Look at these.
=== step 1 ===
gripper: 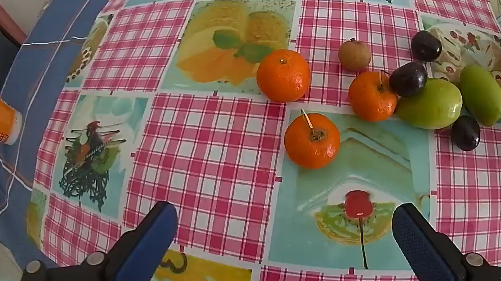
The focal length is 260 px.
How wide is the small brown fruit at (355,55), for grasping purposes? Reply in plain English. About 27 millimeters, judging by the image.
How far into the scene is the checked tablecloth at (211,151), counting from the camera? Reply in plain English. Depth: 196 millimeters.
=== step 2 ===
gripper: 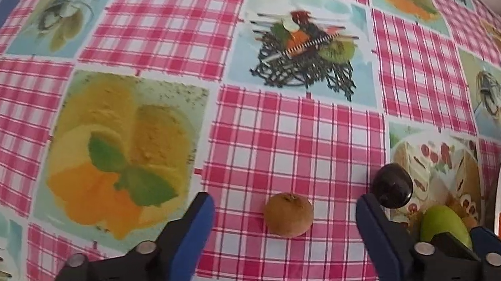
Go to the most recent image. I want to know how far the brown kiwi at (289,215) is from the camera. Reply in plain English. It's about 129 millimeters away.
